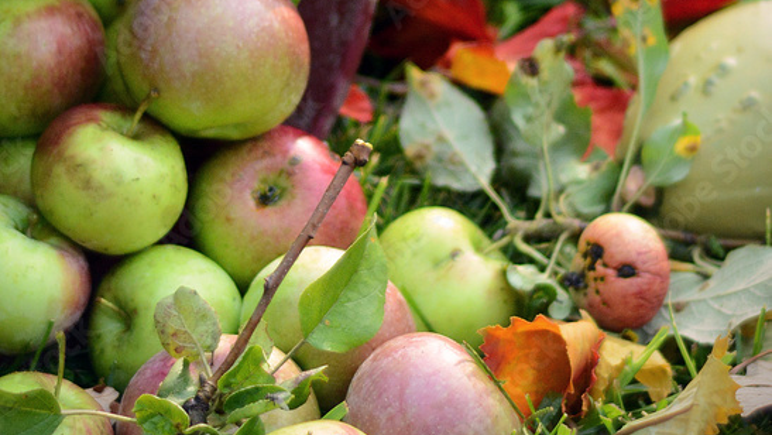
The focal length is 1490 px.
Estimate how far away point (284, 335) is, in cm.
50.5
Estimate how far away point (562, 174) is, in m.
0.624
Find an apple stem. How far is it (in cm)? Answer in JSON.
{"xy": [280, 274], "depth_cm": 45.1}
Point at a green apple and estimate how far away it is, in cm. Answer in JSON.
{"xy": [170, 366], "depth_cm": 48.5}
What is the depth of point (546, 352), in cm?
50.8
